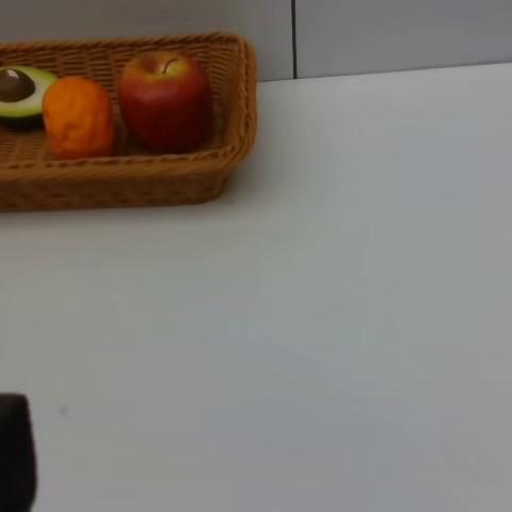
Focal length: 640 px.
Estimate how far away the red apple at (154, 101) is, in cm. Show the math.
Physical span ≈ 7.9 cm
Opposite edges: (118, 101), (211, 101)
Span in the image = 211 - 118 = 93 px
Depth = focal length · physical span / span in the image = 640 · 7.9 / 93 = 54.4 cm
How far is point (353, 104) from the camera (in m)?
0.644
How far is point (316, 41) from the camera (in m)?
0.642
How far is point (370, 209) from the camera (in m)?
0.537
